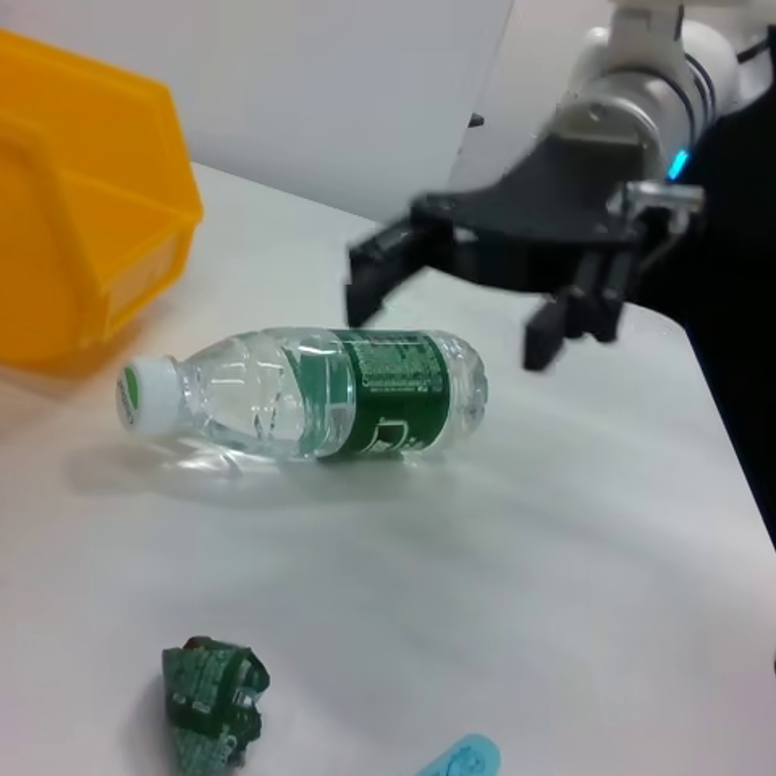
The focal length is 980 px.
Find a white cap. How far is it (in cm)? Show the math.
Pixel: (147, 380)
Edges: (150, 358), (150, 435)
Span in pixels = 435 - 358 = 77 px
Physical span ≈ 3.2 cm
Distance = focal length · physical span / span in pixels = 980 · 3.2 / 77 = 40.7 cm
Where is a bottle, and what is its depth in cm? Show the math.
Pixel: (285, 395)
Edges: (302, 328), (302, 458)
Span in pixels = 458 - 328 = 130 px
Physical span ≈ 5.8 cm
Distance = focal length · physical span / span in pixels = 980 · 5.8 / 130 = 43.7 cm
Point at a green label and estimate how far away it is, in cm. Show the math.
Pixel: (403, 392)
Edges: (392, 331), (394, 451)
Span in pixels = √((394 - 392)² + (451 - 331)²) = 120 px
Physical span ≈ 5.6 cm
Distance = focal length · physical span / span in pixels = 980 · 5.6 / 120 = 45.7 cm
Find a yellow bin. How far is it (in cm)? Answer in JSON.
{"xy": [91, 136], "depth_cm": 52.9}
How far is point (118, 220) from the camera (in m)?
0.539
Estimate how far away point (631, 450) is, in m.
0.566
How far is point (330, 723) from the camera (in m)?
0.324
